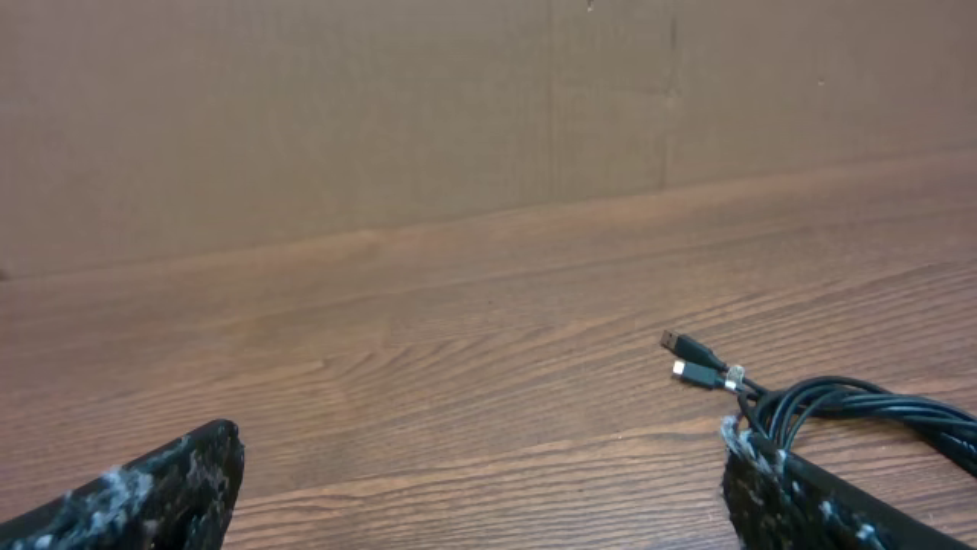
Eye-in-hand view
> Which side edge of the image is the coil near 863,401 close to, right or left?
right
> Which direction, left or right, must x grow across the image so that the plugs near 695,362 gets a smaller x than the coil near 863,401?
right
